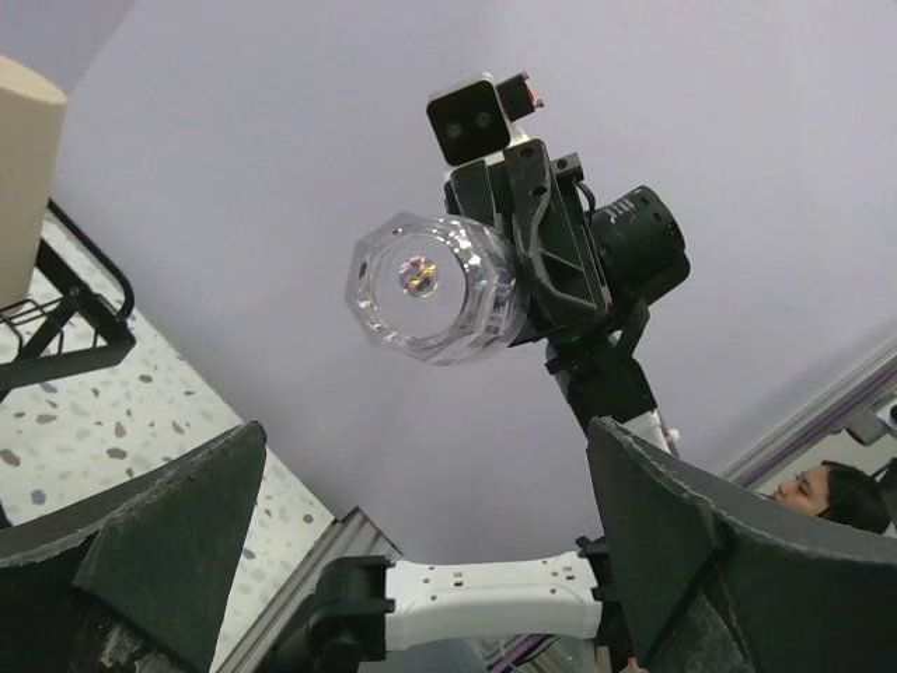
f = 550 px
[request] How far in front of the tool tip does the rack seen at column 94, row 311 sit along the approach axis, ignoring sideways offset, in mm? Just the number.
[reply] 158
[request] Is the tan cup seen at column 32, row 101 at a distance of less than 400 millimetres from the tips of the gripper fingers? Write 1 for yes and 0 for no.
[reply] 1
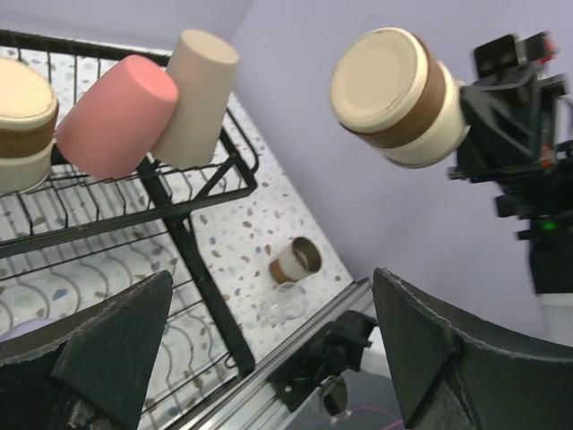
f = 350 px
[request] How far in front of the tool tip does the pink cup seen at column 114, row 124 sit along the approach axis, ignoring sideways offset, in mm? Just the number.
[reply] 182
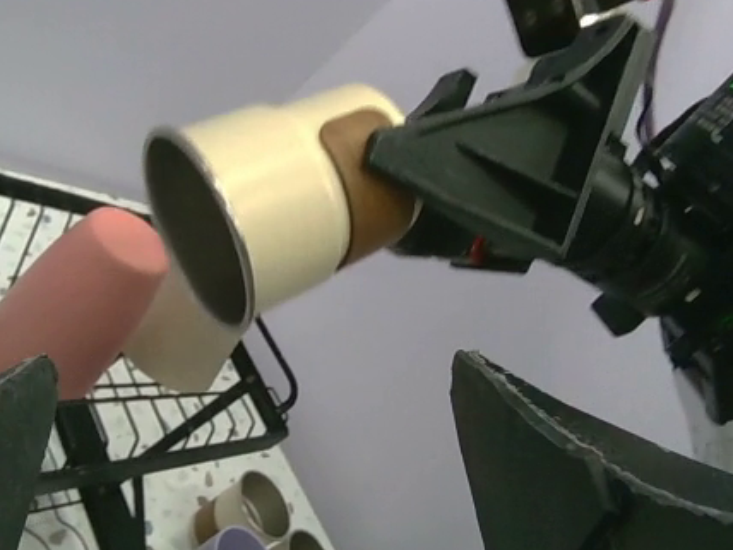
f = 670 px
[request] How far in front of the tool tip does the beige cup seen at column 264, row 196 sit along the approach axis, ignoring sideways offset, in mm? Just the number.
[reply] 70
